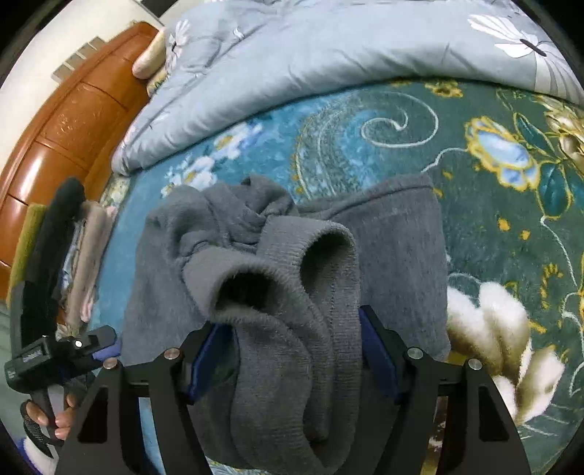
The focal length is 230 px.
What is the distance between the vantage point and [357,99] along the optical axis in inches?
7.74

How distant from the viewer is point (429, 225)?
0.10m

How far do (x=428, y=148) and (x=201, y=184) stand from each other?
268 millimetres

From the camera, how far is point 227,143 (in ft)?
0.93

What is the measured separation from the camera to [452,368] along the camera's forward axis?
63mm

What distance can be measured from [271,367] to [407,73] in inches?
11.39

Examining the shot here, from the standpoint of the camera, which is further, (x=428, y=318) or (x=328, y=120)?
(x=328, y=120)

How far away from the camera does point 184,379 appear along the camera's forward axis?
0.07m

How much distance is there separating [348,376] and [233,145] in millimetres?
287

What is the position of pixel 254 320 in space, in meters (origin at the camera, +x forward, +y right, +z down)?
(0.087, -0.014, 0.028)

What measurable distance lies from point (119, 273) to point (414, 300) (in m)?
0.48

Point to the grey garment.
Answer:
(284, 292)

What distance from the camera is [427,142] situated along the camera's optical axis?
14.4cm

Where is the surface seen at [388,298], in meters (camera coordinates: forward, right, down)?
(0.106, 0.050, 0.025)

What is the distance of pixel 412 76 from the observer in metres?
0.17

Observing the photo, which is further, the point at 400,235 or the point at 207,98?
the point at 207,98

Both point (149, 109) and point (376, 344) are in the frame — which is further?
point (149, 109)

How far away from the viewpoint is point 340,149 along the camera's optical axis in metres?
0.18
